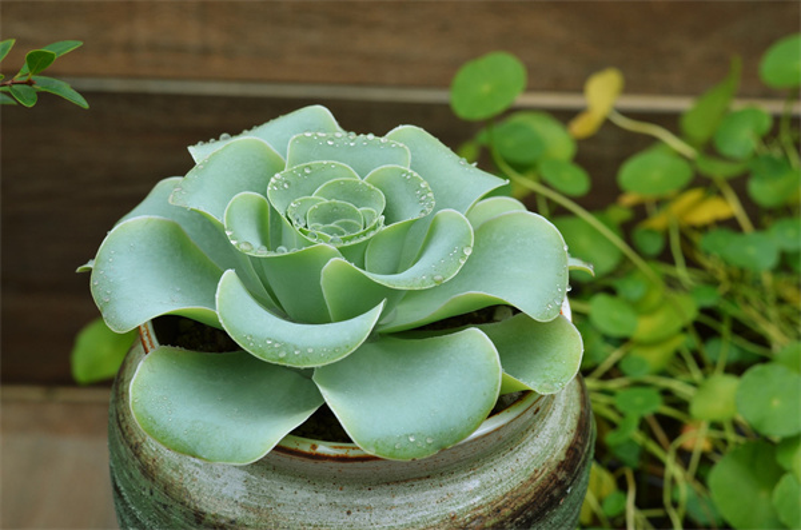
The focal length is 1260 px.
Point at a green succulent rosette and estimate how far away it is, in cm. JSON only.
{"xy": [334, 290], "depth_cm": 44.9}
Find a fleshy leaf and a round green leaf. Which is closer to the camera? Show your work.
Fleshy leaf: at (219, 403), depth: about 44.3 cm
Round green leaf: at (487, 86), depth: about 68.5 cm
Compare the depths: 44.3 < 68.5
Answer: fleshy leaf
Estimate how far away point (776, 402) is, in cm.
58.7
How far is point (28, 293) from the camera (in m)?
0.940
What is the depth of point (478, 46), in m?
0.829
